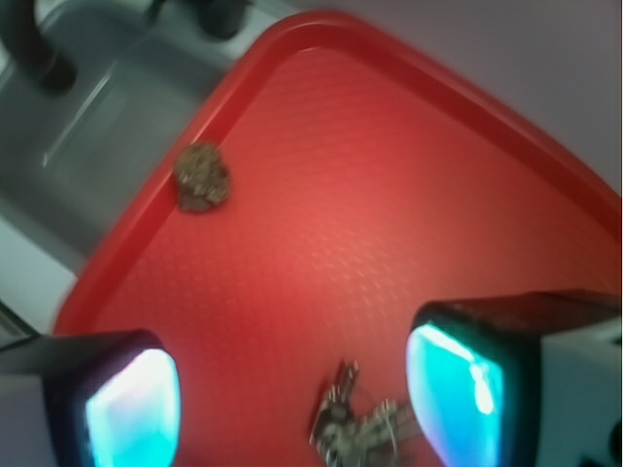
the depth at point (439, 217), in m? 0.205m, roughly.
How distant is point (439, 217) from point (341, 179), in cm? My estimate is 6.8cm.
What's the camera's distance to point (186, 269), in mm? Point (186, 269) sits about 193mm away.
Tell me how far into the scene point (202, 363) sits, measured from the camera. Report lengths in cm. It's 18.6cm away.
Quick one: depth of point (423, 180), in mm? That's 208mm.
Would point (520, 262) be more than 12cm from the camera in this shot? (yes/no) Yes.
